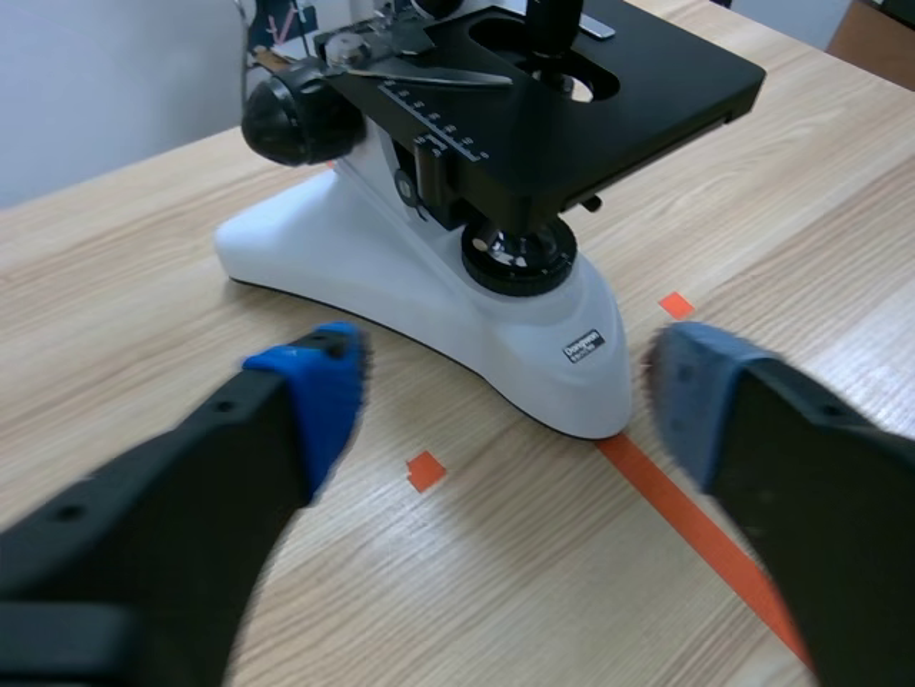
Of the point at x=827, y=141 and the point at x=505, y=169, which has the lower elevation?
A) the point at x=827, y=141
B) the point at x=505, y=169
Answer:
A
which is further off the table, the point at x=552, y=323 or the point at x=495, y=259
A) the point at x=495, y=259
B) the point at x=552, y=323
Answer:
A
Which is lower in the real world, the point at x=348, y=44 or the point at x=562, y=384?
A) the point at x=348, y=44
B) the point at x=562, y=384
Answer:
B
